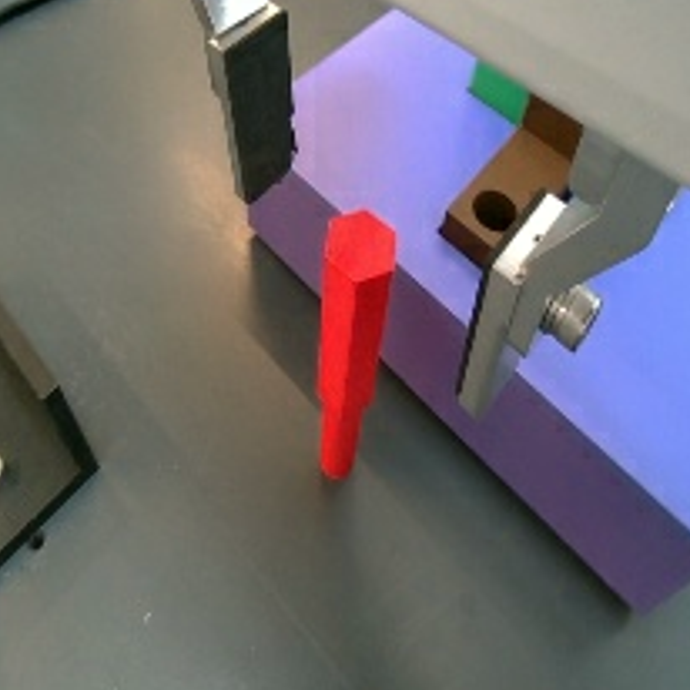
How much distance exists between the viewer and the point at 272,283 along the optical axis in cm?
27.3

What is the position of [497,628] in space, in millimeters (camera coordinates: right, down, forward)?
(60, 84, 202)

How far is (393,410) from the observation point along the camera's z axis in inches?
9.59

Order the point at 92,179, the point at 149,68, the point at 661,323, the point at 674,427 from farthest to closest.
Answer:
the point at 149,68 → the point at 92,179 → the point at 661,323 → the point at 674,427

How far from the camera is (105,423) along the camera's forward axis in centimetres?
22.8

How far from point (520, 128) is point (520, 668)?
0.174m

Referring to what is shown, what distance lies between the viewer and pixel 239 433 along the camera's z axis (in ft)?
0.759

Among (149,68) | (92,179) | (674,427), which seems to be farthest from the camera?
(149,68)

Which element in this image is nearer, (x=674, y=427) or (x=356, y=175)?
(x=674, y=427)

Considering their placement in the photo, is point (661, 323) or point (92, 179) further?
point (92, 179)

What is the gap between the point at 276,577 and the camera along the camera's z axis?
20.4cm

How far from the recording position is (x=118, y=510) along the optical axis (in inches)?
8.28

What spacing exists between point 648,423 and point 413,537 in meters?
0.093

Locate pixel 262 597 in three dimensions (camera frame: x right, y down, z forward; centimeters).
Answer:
(-3.2, 7.4, 19.9)

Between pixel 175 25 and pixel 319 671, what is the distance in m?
0.338

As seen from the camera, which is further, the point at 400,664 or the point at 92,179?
the point at 92,179

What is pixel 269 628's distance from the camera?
0.639 ft

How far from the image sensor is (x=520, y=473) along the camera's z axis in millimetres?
216

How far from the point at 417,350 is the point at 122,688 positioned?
0.498 ft

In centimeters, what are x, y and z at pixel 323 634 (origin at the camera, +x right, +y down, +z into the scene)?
(-0.8, 8.3, 19.5)

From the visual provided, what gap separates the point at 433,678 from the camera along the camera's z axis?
19.2 cm

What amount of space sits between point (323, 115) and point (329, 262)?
0.398 ft

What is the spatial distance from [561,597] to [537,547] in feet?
0.056
